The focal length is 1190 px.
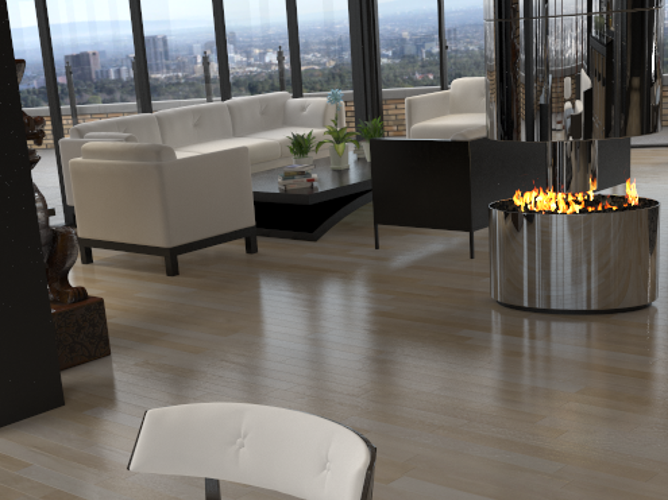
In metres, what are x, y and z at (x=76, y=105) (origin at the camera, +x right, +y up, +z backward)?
(-2.19, 1.21, -10.21)

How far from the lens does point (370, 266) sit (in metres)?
7.77

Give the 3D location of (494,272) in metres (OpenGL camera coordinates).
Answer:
(0.86, -0.13, -6.52)

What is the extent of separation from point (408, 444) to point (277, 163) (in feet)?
20.9

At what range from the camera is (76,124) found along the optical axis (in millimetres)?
10230

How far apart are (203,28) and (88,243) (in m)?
3.47

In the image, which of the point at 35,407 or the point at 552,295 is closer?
the point at 35,407

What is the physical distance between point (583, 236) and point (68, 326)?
2.63 metres

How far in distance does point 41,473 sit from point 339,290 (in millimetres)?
2966

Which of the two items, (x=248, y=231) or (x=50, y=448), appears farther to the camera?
(x=248, y=231)

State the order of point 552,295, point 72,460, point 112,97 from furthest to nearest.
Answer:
point 112,97
point 552,295
point 72,460

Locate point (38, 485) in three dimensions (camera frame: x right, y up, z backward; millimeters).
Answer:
(-1119, -888, -4390)

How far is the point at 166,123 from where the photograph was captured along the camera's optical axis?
34.4 ft

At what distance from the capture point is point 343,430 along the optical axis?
2852 millimetres

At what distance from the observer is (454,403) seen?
16.5 feet

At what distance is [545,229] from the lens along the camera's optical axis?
621 centimetres

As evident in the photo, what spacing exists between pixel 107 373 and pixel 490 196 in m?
3.10

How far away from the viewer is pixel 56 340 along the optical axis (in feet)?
19.2

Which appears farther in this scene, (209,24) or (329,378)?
(209,24)

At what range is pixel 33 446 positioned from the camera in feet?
15.8

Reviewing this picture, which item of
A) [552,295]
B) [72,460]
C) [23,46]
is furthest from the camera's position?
[23,46]

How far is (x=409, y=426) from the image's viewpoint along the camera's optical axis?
4.77 m

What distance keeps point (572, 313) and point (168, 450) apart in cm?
361
